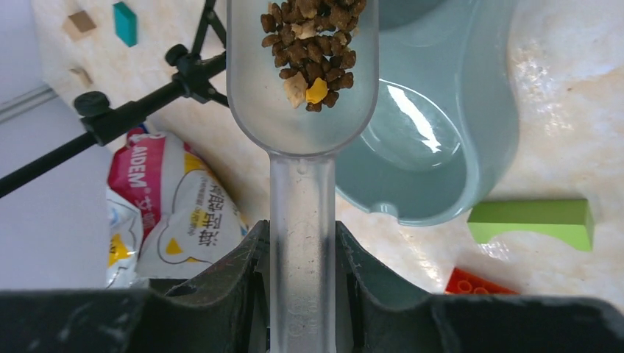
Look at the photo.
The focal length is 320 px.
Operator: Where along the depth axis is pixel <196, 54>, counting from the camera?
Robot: 10.7 inches.
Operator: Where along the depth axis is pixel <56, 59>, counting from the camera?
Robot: 25.4 inches.
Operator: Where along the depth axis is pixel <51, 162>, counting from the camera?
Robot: 8.5 inches.
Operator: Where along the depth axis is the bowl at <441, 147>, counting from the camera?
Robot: 9.9 inches.
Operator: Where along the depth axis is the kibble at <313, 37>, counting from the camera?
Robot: 4.3 inches.
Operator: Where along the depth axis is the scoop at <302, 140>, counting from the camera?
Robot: 4.4 inches.
